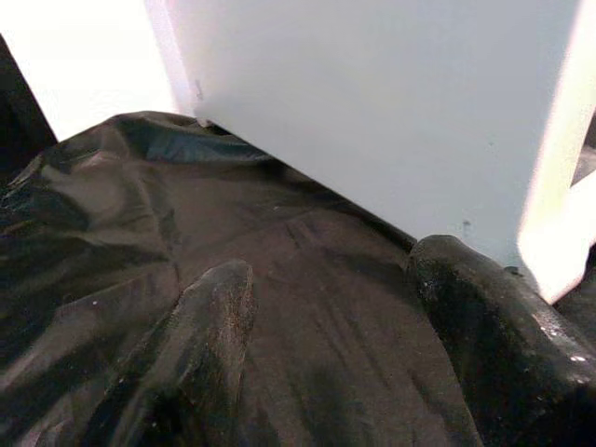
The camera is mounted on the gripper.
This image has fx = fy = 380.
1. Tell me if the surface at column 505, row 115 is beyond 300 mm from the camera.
No.
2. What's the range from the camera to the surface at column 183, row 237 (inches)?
12.3 in.
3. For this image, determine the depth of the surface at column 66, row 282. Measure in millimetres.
272 mm.
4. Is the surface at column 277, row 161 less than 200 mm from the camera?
No.
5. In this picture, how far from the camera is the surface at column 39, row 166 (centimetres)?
42.4 cm.
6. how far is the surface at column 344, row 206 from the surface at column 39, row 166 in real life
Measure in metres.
0.352 m.
